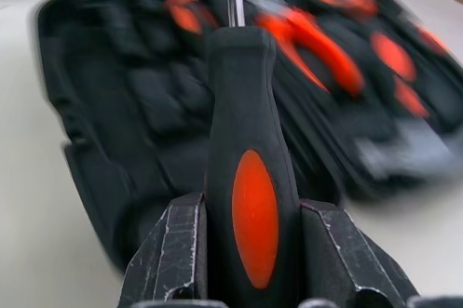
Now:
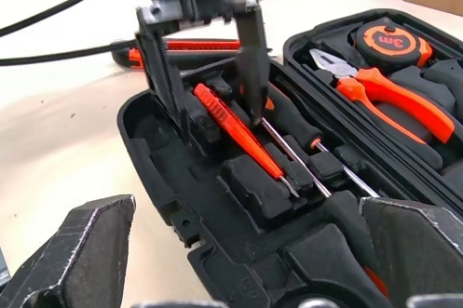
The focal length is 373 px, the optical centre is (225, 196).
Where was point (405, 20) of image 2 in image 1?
out of view
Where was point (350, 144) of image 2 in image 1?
hidden
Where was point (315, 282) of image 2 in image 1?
[178, 191]
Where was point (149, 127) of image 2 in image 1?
[69, 30]
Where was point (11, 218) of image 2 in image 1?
out of view
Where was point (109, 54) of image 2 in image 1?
out of view
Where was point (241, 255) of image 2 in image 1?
[123, 158]
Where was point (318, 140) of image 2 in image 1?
hidden
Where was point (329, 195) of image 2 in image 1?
hidden
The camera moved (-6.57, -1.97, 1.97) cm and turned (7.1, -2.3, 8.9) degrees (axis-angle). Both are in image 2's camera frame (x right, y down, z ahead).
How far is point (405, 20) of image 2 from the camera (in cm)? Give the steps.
Same point in image 1: out of view, so can't triangulate
Estimated depth ≈ 34.2 cm
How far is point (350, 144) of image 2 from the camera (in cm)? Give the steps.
Same point in image 1: hidden, so can't triangulate
Estimated depth ≈ 25.4 cm
